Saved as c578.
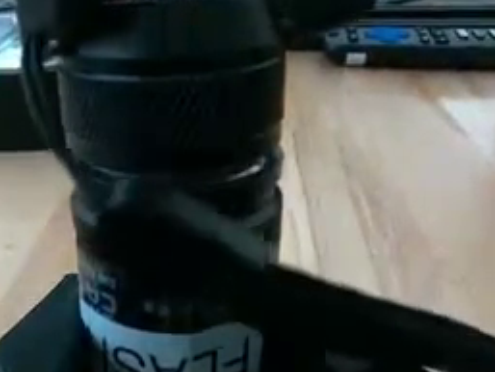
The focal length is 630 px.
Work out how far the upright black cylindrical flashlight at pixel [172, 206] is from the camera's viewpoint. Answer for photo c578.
Somewhere near 2.7 in.

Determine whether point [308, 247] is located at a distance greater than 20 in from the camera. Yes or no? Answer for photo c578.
No.

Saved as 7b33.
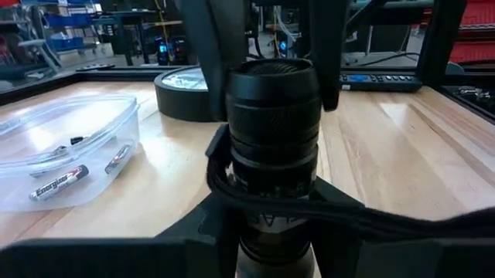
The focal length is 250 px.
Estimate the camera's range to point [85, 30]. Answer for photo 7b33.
Its depth is about 140.9 in.

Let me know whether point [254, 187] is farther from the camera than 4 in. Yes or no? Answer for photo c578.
No.

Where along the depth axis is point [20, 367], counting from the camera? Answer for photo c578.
It's about 2.6 in away.

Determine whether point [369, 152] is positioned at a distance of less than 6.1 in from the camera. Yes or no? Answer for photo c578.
No.

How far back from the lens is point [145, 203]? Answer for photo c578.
Roughly 2.7 in.

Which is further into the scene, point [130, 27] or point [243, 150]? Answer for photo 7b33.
It would be point [130, 27].

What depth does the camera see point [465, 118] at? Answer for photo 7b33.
About 11.7 in.

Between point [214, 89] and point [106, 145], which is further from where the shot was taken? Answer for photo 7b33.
Point [106, 145] is further away.

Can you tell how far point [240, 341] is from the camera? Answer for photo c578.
3.2 in from the camera.

